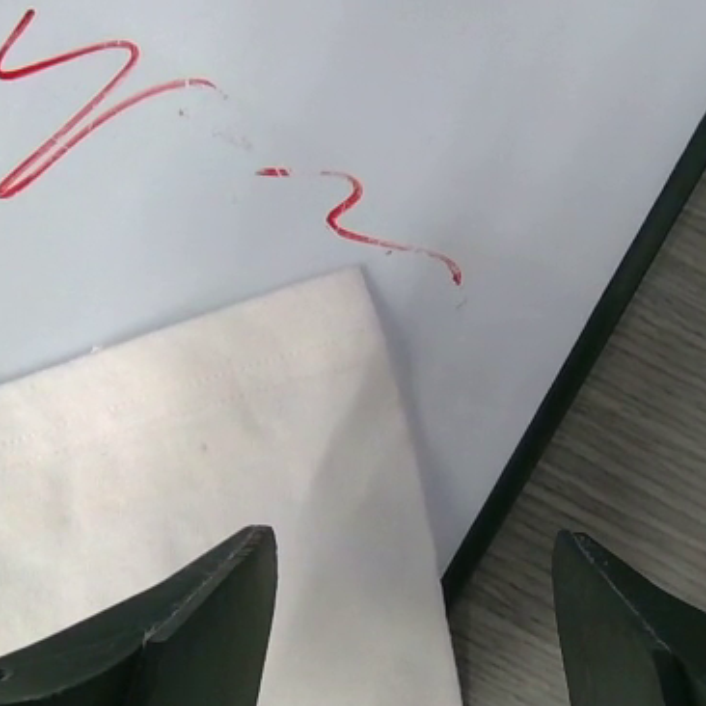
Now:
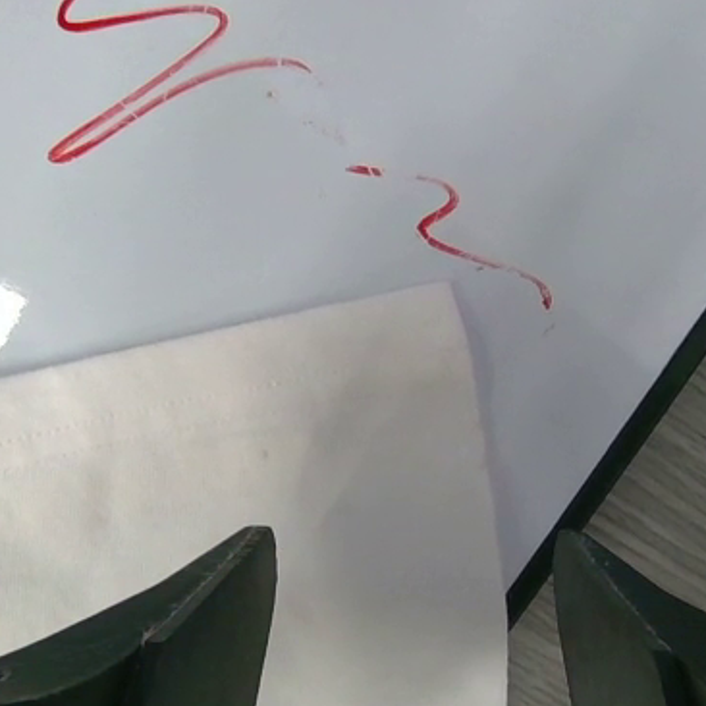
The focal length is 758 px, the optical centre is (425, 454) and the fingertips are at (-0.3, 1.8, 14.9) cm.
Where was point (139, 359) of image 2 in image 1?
[83, 368]
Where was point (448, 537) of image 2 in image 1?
[376, 514]
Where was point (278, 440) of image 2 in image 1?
[214, 433]
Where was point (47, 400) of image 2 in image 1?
[8, 412]
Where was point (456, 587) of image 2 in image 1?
[392, 564]
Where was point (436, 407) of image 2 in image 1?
[357, 389]
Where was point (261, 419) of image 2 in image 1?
[196, 414]
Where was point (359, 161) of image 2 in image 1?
[267, 164]
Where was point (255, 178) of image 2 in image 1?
[174, 191]
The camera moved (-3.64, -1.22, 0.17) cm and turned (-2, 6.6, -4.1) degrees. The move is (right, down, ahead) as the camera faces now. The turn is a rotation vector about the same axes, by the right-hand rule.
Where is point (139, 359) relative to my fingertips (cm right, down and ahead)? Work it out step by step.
Same point in image 1: (83, 368)
Lens distortion: small
Corrected for the turn = (83, 368) rotated by (2, -6.6, 4.1) degrees = (-22, 306)
Parallax in x = -22 − 139 = -161 px
Pixels from centre = -22 − 425 = -447 px
Depth = (focal length × move right − pixels from centre × move ahead) / parallax = (758 × (-3.64) − (-447) × 0.17) / (-161) = (-2759.12 − (-75.99)) / (-161) = -2683.13 / (-161) = 16.7 cm
Right of the camera = (x − centre x) × depth / focal length = (139 − 425) × 16.7 / 758 = -6.3 cm
Down from the camera = (y − centre y) × depth / focal length = (359 − 454) × 16.7 / 758 = -2.1 cm
From the fingertips = (right, down, depth) − fingertips = (-6.3, -2.1, 16.7) − (-0.3, 1.8, 14.9) = (-6.0, -3.9, 1.8) cm
Between the fingers? no
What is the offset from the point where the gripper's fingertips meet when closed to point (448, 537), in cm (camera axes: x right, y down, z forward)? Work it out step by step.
Same point in image 1: (376, 514)
Lens distortion: small
Corrected for the turn = (376, 514) rotated by (2, -6.6, 4.1) degrees = (284, 481)
Parallax in x = 284 − 448 = -164 px
Pixels from centre = 284 − 425 = -141 px
Depth = (focal length × move right − pixels from centre × move ahead) / parallax = (758 × (-3.64) − (-141) × 0.17) / (-164) = (-2759.12 − (-23.97)) / (-164) = -2735.15 / (-164) = 16.7 cm
Right of the camera = (x − centre x) × depth / focal length = (448 − 425) × 16.7 / 758 = 0.5 cm
Down from the camera = (y − centre y) × depth / focal length = (537 − 454) × 16.7 / 758 = 1.8 cm
From the fingertips = (right, down, depth) − fingertips = (0.5, 1.8, 16.7) − (-0.3, 1.8, 14.9) = (0.8, 0.0, 1.8) cm
Between the fingers? maybe
